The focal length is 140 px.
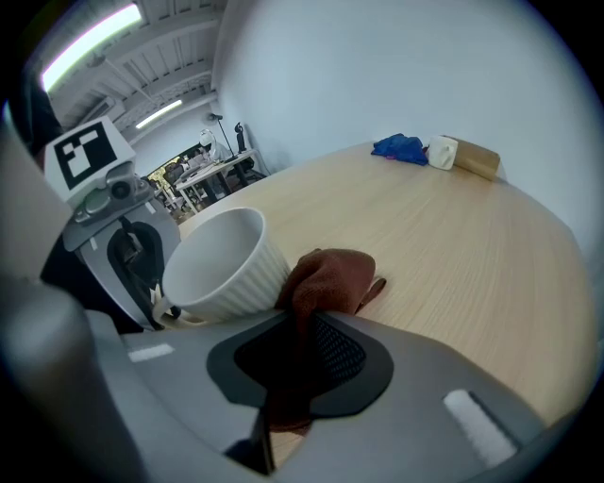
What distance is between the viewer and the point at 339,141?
0.861m

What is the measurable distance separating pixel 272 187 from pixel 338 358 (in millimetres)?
424

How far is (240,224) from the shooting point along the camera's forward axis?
4.86 inches

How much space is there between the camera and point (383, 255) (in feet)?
0.558

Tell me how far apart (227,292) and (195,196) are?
3528 mm

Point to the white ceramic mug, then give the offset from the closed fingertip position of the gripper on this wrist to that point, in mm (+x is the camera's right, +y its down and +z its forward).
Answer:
(221,269), offset (-72, -23, 17)

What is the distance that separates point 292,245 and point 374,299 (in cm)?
13.4

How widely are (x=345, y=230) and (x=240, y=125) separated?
3232mm

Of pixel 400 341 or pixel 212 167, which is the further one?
pixel 212 167

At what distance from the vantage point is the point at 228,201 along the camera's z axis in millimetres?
422

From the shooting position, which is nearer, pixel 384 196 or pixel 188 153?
pixel 384 196

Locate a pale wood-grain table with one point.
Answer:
[453, 236]

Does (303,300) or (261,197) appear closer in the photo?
(303,300)

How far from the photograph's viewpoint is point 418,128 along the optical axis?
0.425 m

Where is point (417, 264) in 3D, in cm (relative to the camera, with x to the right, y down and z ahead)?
(14.1, 3.2, 14.8)

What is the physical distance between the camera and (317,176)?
394 mm

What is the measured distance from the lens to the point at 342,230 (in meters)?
0.217

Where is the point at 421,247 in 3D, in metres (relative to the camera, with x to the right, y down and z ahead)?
(0.162, 0.012, 0.163)

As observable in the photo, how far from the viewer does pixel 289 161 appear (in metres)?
1.613
